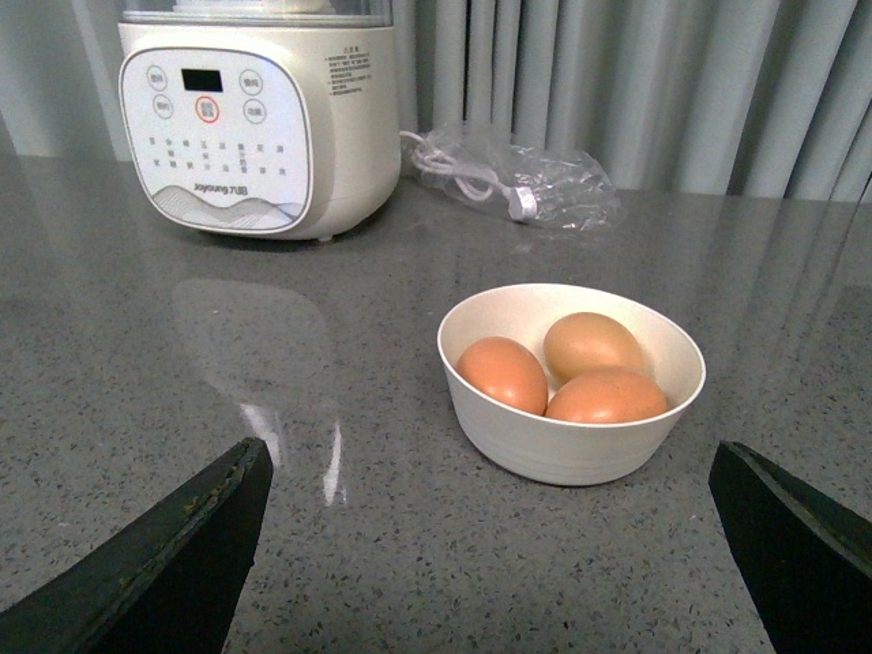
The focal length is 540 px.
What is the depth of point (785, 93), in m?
0.589
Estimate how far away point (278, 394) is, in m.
0.288
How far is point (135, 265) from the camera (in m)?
0.431
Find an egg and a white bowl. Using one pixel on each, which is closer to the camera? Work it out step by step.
Egg: pixel (495, 364), depth ≈ 24.3 cm
White bowl: pixel (547, 450), depth ≈ 21.3 cm
Comparison: 21.3 < 24.3
Answer: white bowl
